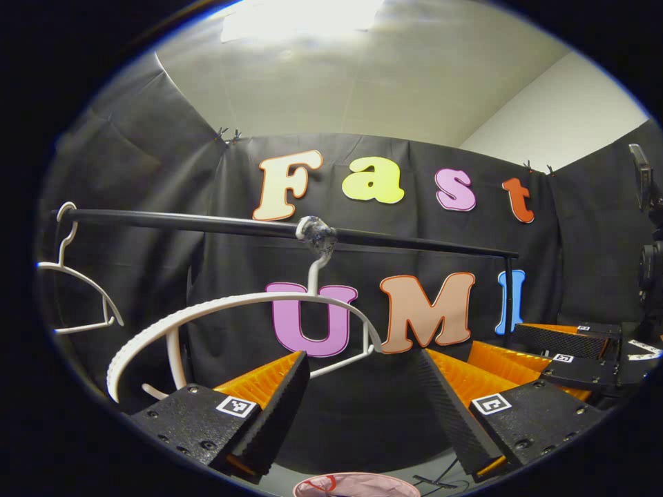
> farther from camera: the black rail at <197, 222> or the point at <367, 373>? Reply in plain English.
When the black rail at <197, 222> and the point at <367, 373> are compared by camera distance, the farther is the point at <367, 373>.
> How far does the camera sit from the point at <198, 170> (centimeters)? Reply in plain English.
The range from the camera to the point at <198, 170> is 67.7 centimeters.
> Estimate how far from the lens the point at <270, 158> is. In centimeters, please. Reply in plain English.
The picture puts the point at <270, 158> at a depth of 69.5 centimeters.
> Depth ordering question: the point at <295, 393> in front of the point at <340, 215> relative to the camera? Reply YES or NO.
YES
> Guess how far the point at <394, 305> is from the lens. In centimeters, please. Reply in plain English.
The distance from the camera to the point at <394, 305> is 55.7 centimeters.
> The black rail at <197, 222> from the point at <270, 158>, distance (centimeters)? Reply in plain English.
The black rail at <197, 222> and the point at <270, 158> are 63.3 centimeters apart.
